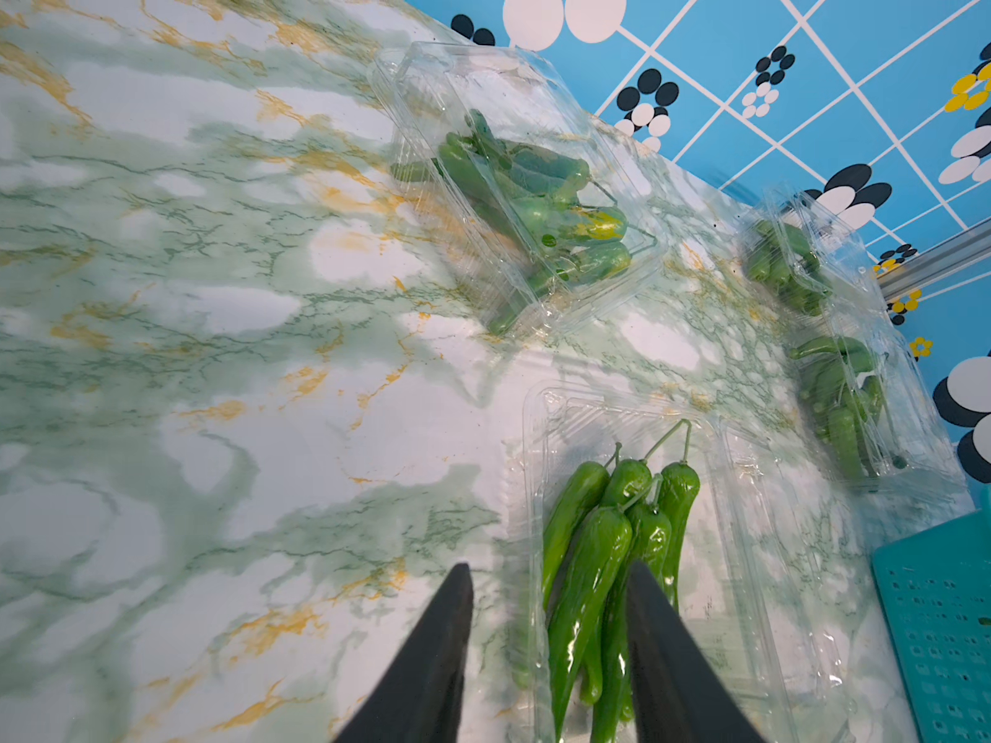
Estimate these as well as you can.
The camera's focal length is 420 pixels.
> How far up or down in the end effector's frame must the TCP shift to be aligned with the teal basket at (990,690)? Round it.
Down by 23 centimeters
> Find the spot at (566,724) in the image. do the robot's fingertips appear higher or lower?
Higher
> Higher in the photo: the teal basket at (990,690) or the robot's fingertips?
The robot's fingertips
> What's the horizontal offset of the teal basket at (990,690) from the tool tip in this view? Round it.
Right by 30 centimeters
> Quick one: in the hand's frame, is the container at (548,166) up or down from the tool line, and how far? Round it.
Up by 6 centimeters
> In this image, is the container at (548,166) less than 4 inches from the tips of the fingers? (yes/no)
No
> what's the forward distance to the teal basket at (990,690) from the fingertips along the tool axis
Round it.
Approximately 9 centimeters
